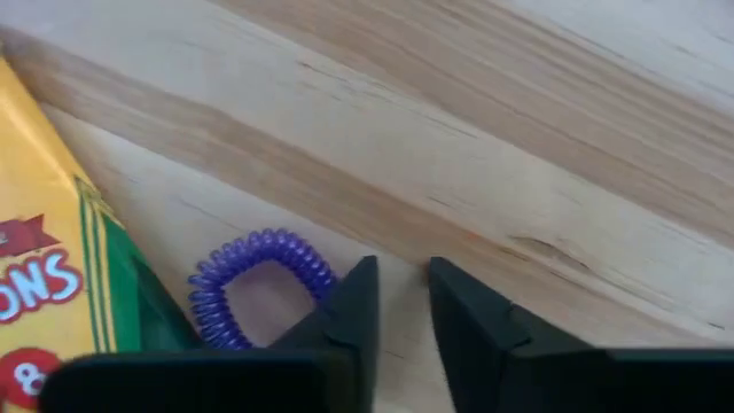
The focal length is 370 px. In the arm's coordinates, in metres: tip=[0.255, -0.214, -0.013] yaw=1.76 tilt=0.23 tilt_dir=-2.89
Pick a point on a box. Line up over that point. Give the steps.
Box: pixel (47, 286)
Spot straight below the gripper: (410, 269)
Gap right in the image ≈ -0.096 m
Gap up in the image ≈ 0.000 m
Image right, in the arm's axes = (cos(yaw), sin(yaw)) = (cos(1.76), sin(1.76)) = (-0.188, 0.982)
Image up, in the arm's axes = (-sin(yaw), cos(yaw)) = (-0.982, -0.188)
Move = gap right · image right + gap up · image up = -0.096 · (-0.188, 0.982) + 0.000 · (-0.982, -0.188) = (0.018, -0.094) m
Goal = tip + move = (0.255, -0.214) + (0.018, -0.094) = (0.273, -0.308) m
Distance to move = √(0.018² + (-0.094)²) = 0.096 m
Already lined up (within 0.02 m)? 0.096 ≥ 0.02, so no
